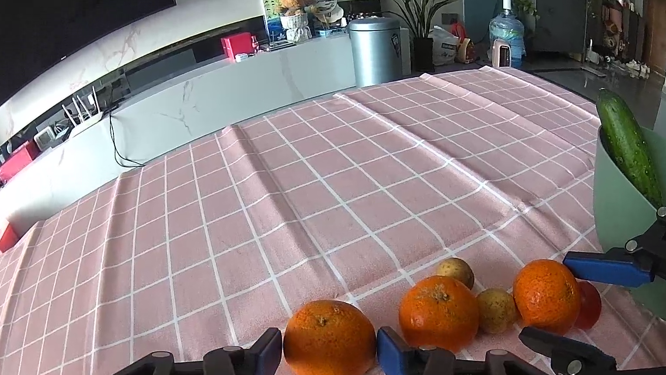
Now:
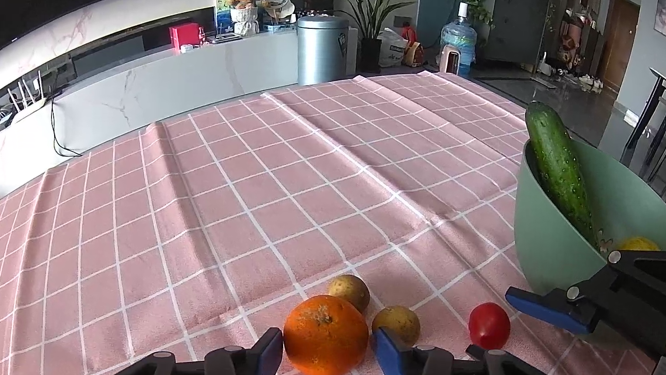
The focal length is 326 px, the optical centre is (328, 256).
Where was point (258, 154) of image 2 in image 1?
[343, 150]
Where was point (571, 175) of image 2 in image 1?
[642, 157]
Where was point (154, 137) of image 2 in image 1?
[233, 138]
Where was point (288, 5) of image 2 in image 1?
[336, 9]
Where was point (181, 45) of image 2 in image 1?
[236, 54]
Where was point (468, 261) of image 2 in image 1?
[555, 245]
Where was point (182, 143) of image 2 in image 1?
[263, 143]
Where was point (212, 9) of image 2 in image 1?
[261, 18]
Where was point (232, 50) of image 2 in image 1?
[287, 56]
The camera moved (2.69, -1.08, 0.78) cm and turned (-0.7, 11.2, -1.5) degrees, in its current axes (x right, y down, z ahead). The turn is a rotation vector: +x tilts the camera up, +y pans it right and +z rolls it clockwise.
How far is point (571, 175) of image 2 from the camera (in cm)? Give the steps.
Same point in image 1: (642, 157)
Lens distortion: too large to triangulate
Depth ≈ 18.0 cm
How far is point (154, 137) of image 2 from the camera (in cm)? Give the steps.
Same point in image 1: (233, 138)
Lens distortion: too large to triangulate
Depth ≈ 34.8 cm
